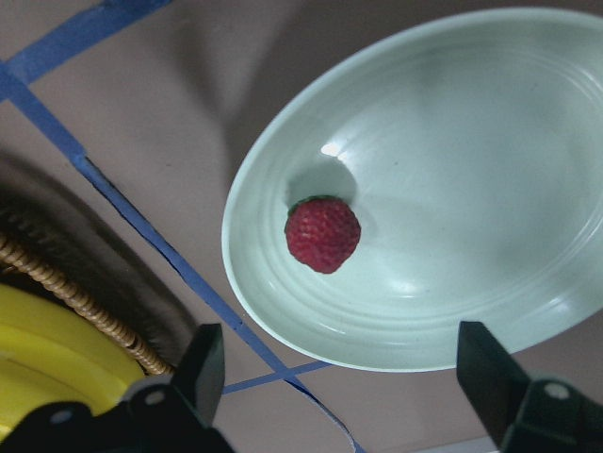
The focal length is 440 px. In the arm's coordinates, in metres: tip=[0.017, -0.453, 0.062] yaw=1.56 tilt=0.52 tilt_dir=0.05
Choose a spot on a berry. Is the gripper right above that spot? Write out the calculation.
Berry: at (323, 226)
Where the gripper would land: (334, 264)
Gap right in the picture: about -0.004 m
Gap up in the picture: about 0.016 m
Picture right, in the arm's axes = (cos(yaw), sin(yaw)) = (cos(1.56), sin(1.56)) = (0.011, 1.000)
Picture up, in the arm's axes = (-sin(yaw), cos(yaw)) = (-1.000, 0.011)
Move = gap right * picture right + gap up * picture up = -0.004 * (0.011, 1.000) + 0.016 * (-1.000, 0.011) = (-0.016, -0.004) m
Goal = tip + move = (0.017, -0.453) + (-0.016, -0.004) = (0.001, -0.457) m
Length of the move = sqrt((-0.016)^2 + (-0.004)^2) = 0.016 m
Lined up (within 0.02 m)? 0.016 < 0.02, so yes
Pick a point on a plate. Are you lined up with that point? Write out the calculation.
Plate: at (455, 132)
Where the gripper would land: (334, 264)
Gap right in the picture: about 0.051 m
Gap up in the picture: about 0.044 m
Picture right, in the arm's axes = (cos(yaw), sin(yaw)) = (cos(1.56), sin(1.56)) = (0.011, 1.000)
Picture up, in the arm's axes = (-sin(yaw), cos(yaw)) = (-1.000, 0.011)
Move = gap right * picture right + gap up * picture up = 0.051 * (0.011, 1.000) + 0.044 * (-1.000, 0.011) = (-0.043, 0.051) m
Goal = tip + move = (0.017, -0.453) + (-0.043, 0.051) = (-0.026, -0.402) m
Length of the move = sqrt((-0.043)^2 + 0.051^2) = 0.067 m
Lined up (within 0.02 m)? 0.067 >= 0.02, so no
